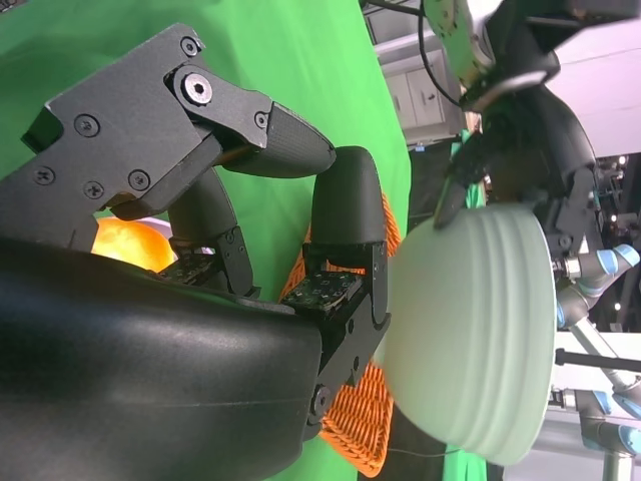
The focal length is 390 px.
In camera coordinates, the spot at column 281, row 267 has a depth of 0.42 meters.
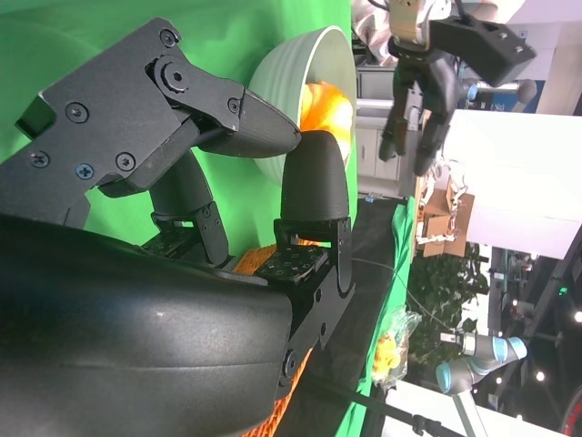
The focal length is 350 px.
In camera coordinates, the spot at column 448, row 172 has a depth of 2.23 meters.
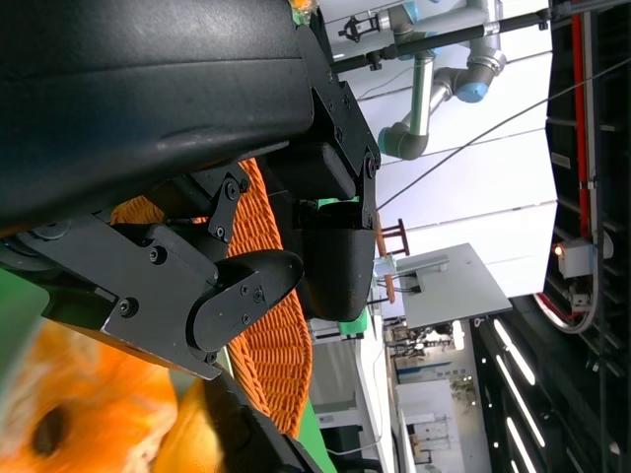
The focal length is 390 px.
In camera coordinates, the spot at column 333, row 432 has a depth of 1.29 meters.
